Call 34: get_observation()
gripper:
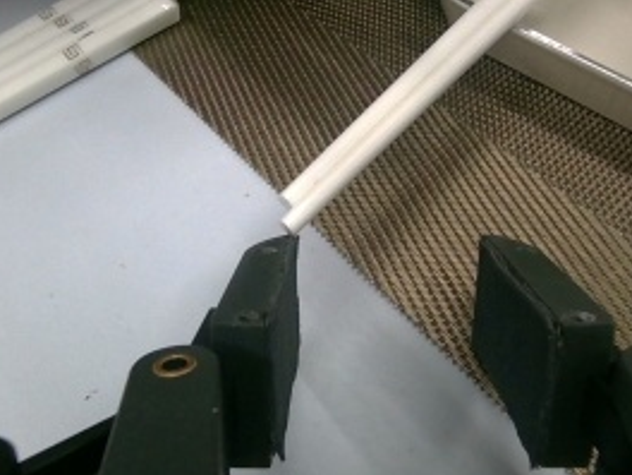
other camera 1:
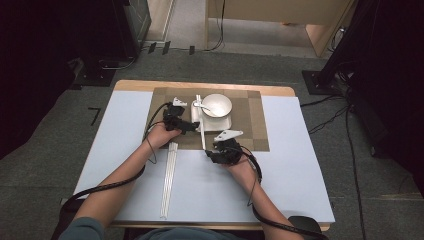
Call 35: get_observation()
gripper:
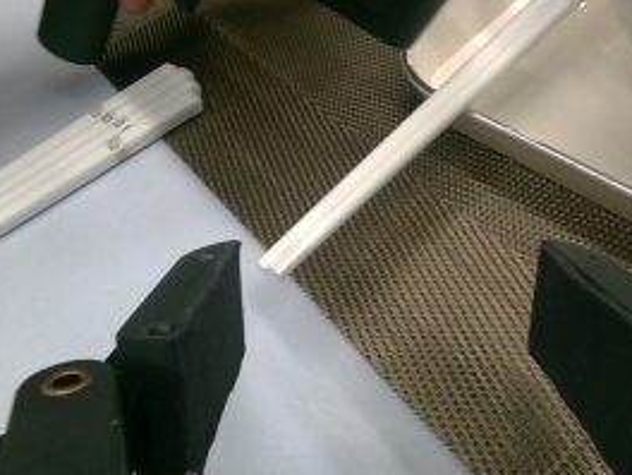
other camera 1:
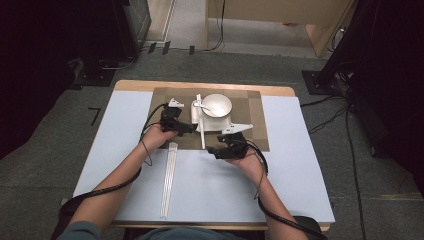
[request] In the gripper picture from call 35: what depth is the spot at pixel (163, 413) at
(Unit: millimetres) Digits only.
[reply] 69
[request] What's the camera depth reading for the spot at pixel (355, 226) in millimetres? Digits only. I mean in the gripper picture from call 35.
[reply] 158
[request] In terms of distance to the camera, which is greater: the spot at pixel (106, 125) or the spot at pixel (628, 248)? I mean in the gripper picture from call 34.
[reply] spot at pixel (106, 125)
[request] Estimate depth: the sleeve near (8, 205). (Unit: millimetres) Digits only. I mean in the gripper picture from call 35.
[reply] 188
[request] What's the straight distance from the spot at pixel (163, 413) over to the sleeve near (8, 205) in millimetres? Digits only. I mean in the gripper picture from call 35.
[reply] 152
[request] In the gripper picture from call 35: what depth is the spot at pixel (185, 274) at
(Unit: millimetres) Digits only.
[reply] 85
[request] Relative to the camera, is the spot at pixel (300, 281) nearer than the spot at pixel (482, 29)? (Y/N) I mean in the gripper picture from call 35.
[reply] Y.
